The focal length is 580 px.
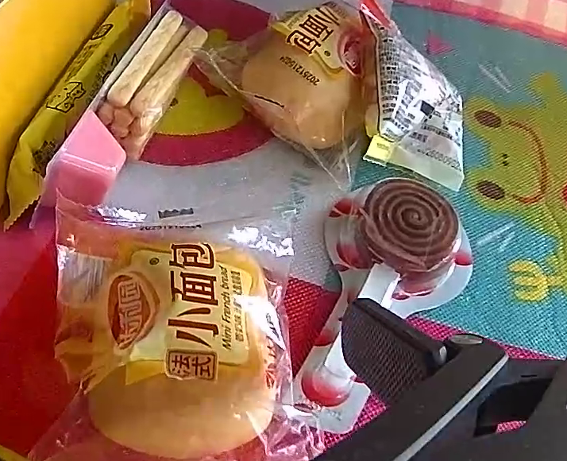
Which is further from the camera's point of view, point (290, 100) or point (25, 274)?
point (290, 100)

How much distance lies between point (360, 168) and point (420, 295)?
0.062 metres

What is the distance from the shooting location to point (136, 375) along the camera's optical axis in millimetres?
119

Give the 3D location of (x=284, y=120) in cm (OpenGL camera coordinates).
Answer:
(0.1, 4.3, -23.4)

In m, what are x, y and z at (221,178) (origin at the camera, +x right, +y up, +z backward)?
(-0.025, 0.021, -0.234)

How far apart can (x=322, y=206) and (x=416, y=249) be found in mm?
43

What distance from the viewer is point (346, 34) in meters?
0.248

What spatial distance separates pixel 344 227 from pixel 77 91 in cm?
11.8

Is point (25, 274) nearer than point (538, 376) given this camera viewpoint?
No

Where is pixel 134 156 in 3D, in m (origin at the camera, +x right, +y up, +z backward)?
(-0.058, 0.029, -0.227)

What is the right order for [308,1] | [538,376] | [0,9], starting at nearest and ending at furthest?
[538,376] < [0,9] < [308,1]

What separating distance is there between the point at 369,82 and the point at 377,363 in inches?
5.86

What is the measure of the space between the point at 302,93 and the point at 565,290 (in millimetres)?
134

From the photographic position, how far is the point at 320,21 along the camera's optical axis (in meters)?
0.247

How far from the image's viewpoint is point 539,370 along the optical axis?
3.47 inches

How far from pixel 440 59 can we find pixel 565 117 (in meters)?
0.073

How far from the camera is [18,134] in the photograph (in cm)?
20.8

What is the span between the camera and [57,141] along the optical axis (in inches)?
8.24

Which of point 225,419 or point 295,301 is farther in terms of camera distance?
point 295,301

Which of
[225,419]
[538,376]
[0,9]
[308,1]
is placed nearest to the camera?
[538,376]

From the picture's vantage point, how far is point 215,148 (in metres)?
0.243

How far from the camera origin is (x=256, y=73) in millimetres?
233

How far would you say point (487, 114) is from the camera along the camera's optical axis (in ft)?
0.912
